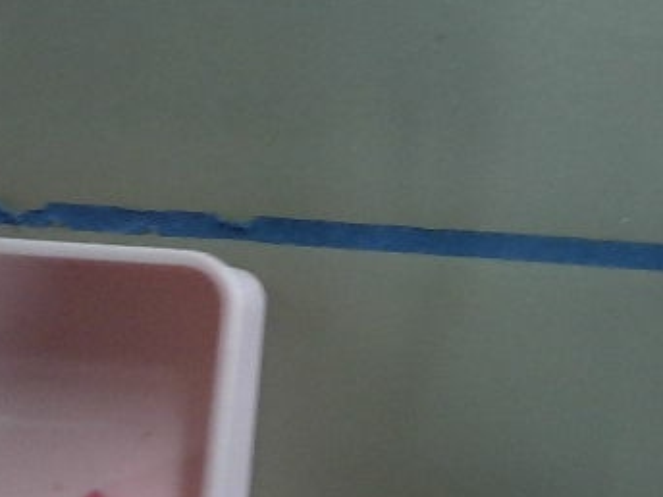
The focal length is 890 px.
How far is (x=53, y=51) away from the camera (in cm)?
34.2

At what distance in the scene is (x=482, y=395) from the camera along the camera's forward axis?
331 mm

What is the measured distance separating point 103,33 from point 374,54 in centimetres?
10.4

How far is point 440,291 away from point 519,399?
5.0 cm

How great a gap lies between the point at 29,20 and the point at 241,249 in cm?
12.0

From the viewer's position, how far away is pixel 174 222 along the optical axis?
0.339 meters

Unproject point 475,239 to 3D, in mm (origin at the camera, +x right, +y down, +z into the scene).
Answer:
(53, -3, 330)

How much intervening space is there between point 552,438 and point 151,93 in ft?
0.651

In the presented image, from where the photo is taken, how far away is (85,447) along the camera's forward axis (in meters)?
0.338

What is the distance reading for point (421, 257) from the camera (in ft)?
1.089

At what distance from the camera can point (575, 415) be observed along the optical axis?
1.077 feet

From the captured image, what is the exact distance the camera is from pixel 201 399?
33.5cm

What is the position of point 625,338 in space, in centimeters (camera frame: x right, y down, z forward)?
(10.8, 3.3, 32.6)

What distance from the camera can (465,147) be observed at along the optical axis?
33.0cm

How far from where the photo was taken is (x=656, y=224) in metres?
0.324

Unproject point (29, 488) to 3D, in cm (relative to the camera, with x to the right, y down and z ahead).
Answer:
(-11.3, 9.0, 34.0)

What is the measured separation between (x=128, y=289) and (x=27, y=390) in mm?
54

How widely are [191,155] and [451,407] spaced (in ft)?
0.447
